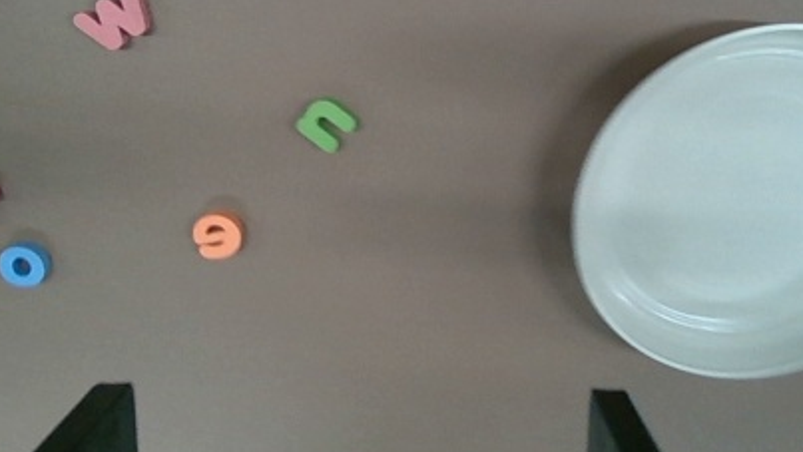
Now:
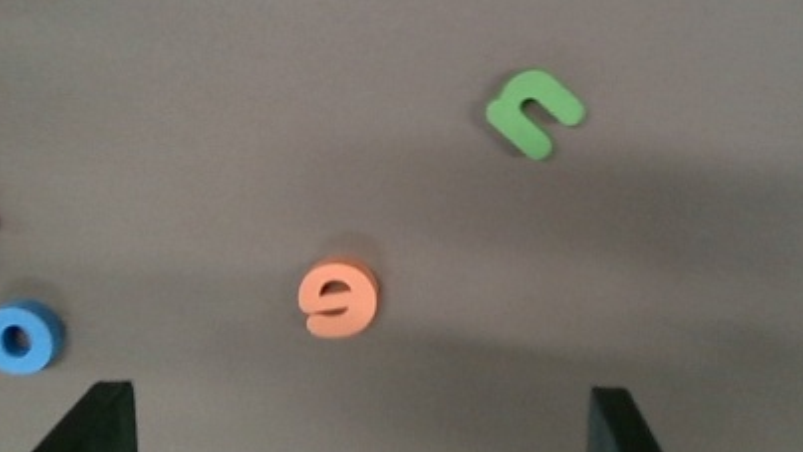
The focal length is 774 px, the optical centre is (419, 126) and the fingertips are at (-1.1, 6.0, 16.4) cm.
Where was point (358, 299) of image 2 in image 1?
[230, 236]
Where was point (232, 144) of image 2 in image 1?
[145, 145]
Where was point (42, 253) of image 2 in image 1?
[34, 213]
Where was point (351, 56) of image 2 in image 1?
[214, 92]
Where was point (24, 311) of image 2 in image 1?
[25, 249]
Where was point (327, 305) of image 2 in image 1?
[211, 239]
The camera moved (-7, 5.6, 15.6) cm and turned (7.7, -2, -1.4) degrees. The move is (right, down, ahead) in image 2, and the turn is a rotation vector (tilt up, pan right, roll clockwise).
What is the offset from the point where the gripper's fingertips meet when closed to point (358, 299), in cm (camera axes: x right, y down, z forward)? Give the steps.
Same point in image 1: (230, 236)
Lens distortion: small
Without the rotation = (230, 236) rotated by (-7.7, 2, 1.4) degrees = (250, 339)
Parallax in x = 250 - 358 = -108 px
Pixels from centre = 250 - 419 = -169 px
Depth = (focal length * move right - pixels from centre * move ahead) / parallax = (774 * (-7) - (-169) * 15.6) / (-108) = (-5418 - (-2636.4)) / (-108) = -2781.6 / (-108) = 25.8 cm
Right of the camera = (x - centre x) * depth / focal length = (358 - 419) * 25.8 / 774 = -2.0 cm
Down from the camera = (y - centre y) * depth / focal length = (299 - 126) * 25.8 / 774 = 5.8 cm
From the fingertips = (right, down, depth) - fingertips = (-2.0, 5.8, 25.8) - (-1.1, 6.0, 16.4) = (-0.9, -0.2, 9.4) cm
If I closed now, would that point be between the fingertips? no
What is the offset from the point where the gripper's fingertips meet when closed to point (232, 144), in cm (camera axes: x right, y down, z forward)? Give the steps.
Same point in image 1: (145, 145)
Lens distortion: small
Without the rotation = (145, 145) rotated by (-7.7, 2, 1.4) degrees = (170, 243)
Parallax in y = 243 - 144 = 99 px
Pixels from centre = 243 - 126 = 117 px
Depth = (focal length * move down - pixels from centre * move ahead) / parallax = (774 * 5.6 - 117 * 15.6) / 99 = (4334.4 - 1825.2) / 99 = 2509.2 / 99 = 25.3 cm
Right of the camera = (x - centre x) * depth / focal length = (232 - 419) * 25.3 / 774 = -6.1 cm
Down from the camera = (y - centre y) * depth / focal length = (144 - 126) * 25.3 / 774 = 0.6 cm
From the fingertips = (right, down, depth) - fingertips = (-6.1, 0.6, 25.3) - (-1.1, 6.0, 16.4) = (-5.0, -5.4, 8.9) cm
If I closed now, would that point be between the fingertips? no
